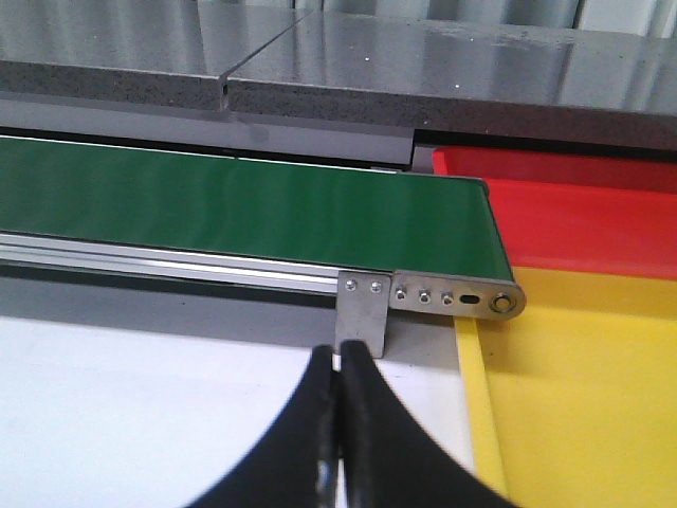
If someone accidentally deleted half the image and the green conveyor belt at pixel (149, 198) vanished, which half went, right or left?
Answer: Left
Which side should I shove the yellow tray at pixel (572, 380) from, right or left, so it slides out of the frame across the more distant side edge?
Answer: Right
